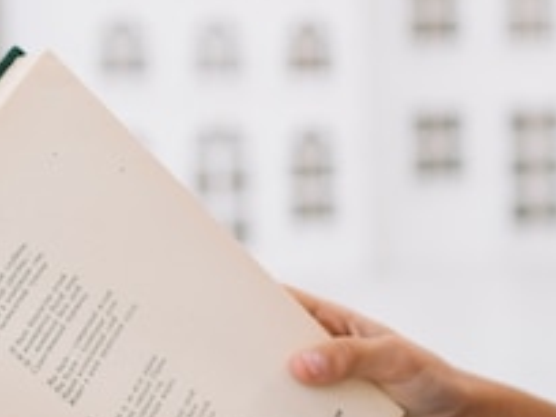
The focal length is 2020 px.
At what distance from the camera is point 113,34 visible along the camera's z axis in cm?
284

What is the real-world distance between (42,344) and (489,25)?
7.62ft

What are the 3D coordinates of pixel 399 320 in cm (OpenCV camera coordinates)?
(14, 13, 238)

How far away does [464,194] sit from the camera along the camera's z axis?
310 cm

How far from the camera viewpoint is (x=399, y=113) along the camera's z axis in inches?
121

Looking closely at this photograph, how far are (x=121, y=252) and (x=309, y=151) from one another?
2073mm

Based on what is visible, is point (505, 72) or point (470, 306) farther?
point (505, 72)

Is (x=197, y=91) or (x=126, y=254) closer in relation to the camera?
(x=126, y=254)

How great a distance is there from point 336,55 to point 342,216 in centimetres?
24

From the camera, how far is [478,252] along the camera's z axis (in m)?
3.09

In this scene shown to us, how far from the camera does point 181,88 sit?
114 inches

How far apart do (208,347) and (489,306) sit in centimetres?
165

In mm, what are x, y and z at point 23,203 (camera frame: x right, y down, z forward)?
(-107, -2, 857)

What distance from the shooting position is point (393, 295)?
2.67 m

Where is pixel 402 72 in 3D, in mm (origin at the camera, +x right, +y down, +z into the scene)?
(189, -208, 3068)

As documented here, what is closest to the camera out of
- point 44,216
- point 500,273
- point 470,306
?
point 44,216

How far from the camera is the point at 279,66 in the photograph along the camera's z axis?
294 cm

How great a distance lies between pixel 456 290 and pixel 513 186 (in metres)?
0.45

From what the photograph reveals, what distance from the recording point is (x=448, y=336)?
2.22 metres

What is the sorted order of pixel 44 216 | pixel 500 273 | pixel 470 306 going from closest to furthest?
pixel 44 216
pixel 470 306
pixel 500 273

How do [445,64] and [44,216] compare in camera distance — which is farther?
[445,64]

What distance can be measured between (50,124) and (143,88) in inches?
78.3

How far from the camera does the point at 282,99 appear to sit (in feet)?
9.64
